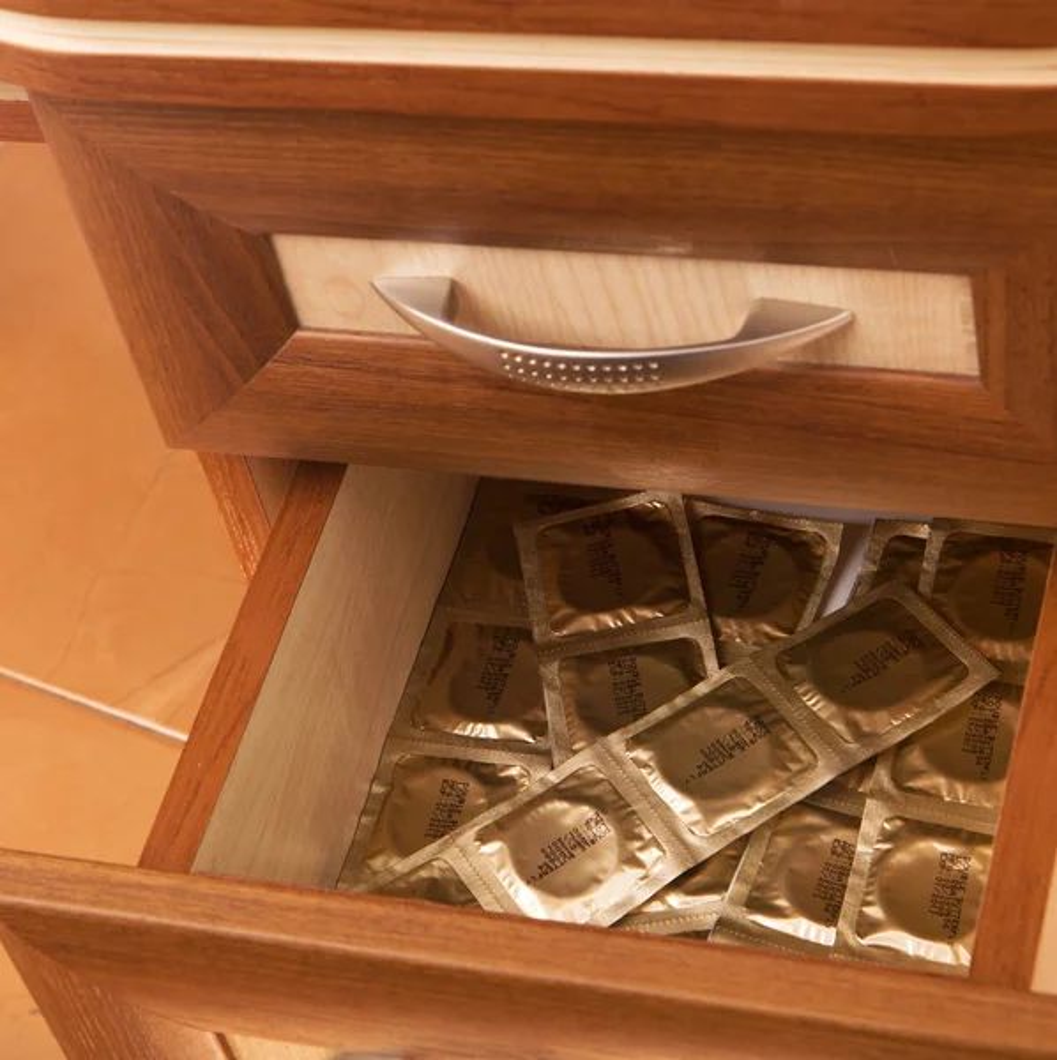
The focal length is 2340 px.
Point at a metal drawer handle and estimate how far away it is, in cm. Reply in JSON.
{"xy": [610, 364], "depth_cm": 66.4}
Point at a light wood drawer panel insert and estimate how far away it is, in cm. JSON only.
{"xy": [635, 299], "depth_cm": 67.2}
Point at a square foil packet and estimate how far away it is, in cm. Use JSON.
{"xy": [430, 799], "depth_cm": 88.2}
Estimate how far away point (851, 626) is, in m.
0.859
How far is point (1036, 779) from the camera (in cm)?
67.4
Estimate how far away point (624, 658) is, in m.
0.895
